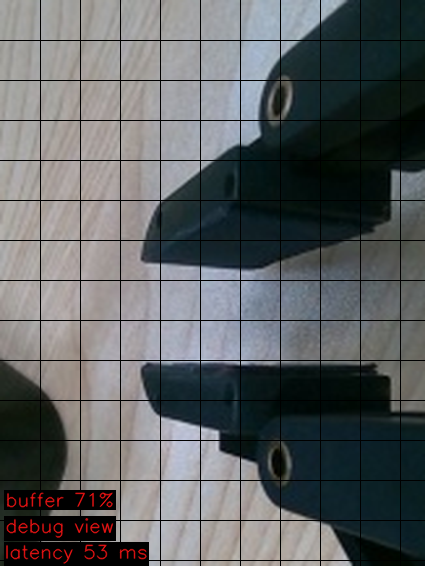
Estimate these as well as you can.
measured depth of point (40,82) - 151 mm
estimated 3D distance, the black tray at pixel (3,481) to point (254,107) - 100 mm
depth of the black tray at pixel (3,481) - 125 mm
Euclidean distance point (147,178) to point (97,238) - 20 mm
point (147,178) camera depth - 135 mm
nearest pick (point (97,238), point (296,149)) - Point (296,149)
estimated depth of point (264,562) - 119 mm
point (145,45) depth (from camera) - 136 mm
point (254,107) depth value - 123 mm
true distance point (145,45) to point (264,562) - 119 mm
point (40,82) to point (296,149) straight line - 100 mm
